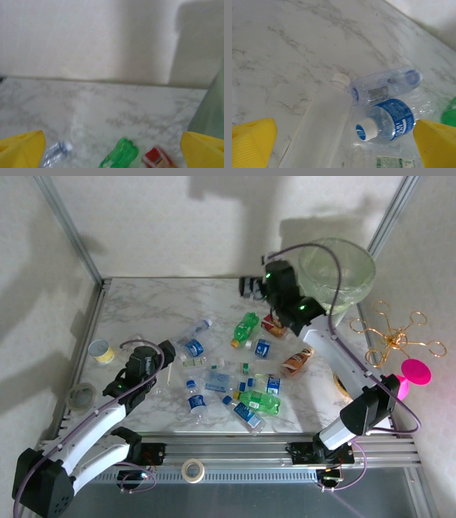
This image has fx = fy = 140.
Prompt: Going by the picture from the wrist, should the gripper shift up or shift down to point at the flattened translucent bottle at pixel (319,133)?
[A] up [B] down
Response: [B] down

Prompt: How far left/right must the TCP travel to sit in line with the flattened translucent bottle at pixel (319,133)?
[A] right by 1.6 inches [B] left by 1.6 inches
Response: [B] left by 1.6 inches

Prompt: Camera distance of the blue-labelled bottle at pixel (387,122)?
[A] 1.8 inches [B] 8.3 inches [C] 3.8 inches
Response: [B] 8.3 inches

Prompt: Is the flattened translucent bottle at pixel (319,133) still farther away than 1.5 inches along the line the tool tip is pointing?
[A] Yes [B] No
Response: [A] Yes

Prompt: side-to-side offset of the blue-labelled bottle at pixel (387,122) from fingertips
[A] left by 2.6 inches [B] right by 2.6 inches
Response: [B] right by 2.6 inches

